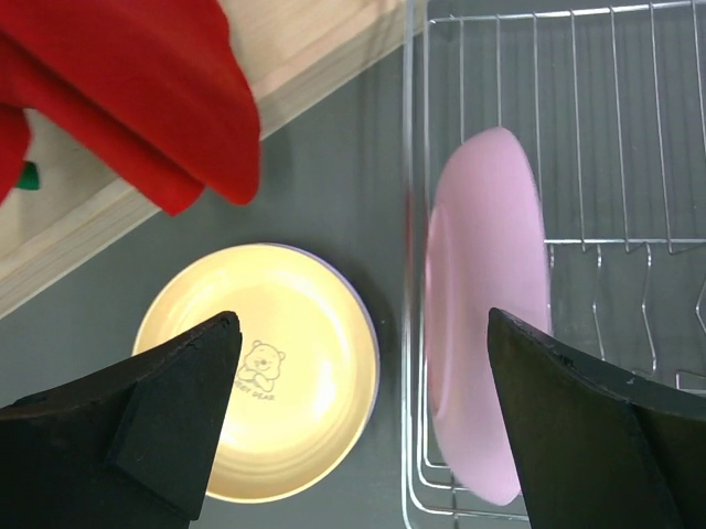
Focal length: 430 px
Measured from the camera, the spot at 138,468 is 8 centimetres away.
In camera coordinates, the spot at 88,222 has a depth of 36 centimetres.
Of the two, the spot at 221,294 and the spot at 218,393, the farther is the spot at 221,294.
The distance between the lens and the spot at 303,225 is 39 centimetres.
The spot at 269,174 has a depth from the camera of 40 centimetres.
Measured point to point, the spot at 138,468 and the spot at 88,222 are 35 centimetres apart.
